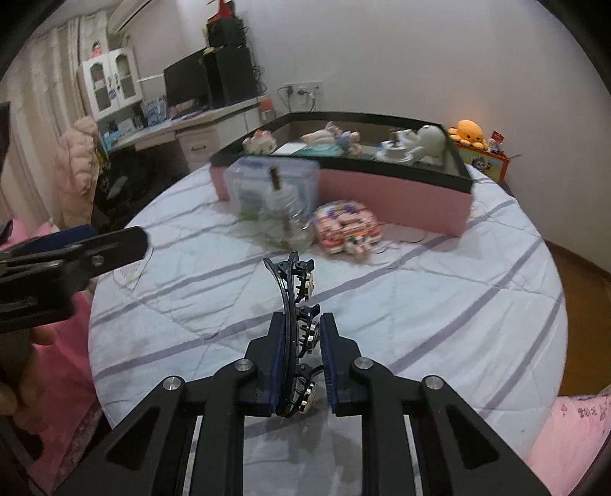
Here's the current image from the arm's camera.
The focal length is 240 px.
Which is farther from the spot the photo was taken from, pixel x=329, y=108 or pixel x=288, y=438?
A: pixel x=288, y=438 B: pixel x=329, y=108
B
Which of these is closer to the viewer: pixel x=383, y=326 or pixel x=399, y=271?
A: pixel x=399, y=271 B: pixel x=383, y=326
B
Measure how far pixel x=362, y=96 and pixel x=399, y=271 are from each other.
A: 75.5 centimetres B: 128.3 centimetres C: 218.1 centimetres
B
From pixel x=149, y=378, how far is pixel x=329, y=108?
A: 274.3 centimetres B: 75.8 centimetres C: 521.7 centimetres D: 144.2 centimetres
D
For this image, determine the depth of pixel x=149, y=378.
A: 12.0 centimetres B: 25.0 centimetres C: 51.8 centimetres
A
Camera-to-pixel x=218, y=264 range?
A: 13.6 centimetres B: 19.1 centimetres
B
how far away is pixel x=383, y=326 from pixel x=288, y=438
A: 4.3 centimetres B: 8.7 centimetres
B
